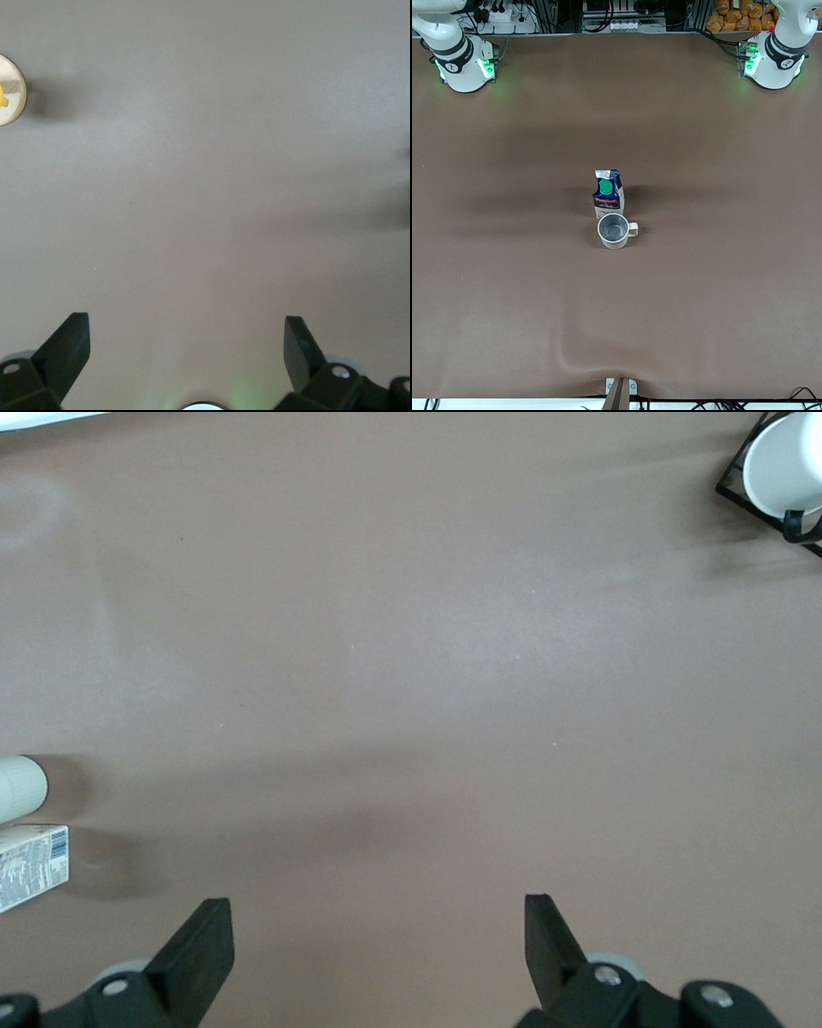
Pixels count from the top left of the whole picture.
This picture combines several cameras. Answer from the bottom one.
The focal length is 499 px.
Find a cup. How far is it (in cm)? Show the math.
Pixel: (19, 781)
Edges: (24, 756), (24, 816)
Size in pixels = 816 − 756 = 60 px
True size ≈ 7.3 cm
Depth = focal length × true size ÷ size in pixels = 499 × 7.3 ÷ 60 = 60.7 cm
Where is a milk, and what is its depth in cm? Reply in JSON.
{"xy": [28, 867], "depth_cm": 57.3}
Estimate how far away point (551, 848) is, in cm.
59.9
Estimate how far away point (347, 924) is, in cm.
61.8
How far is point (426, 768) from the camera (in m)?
0.600
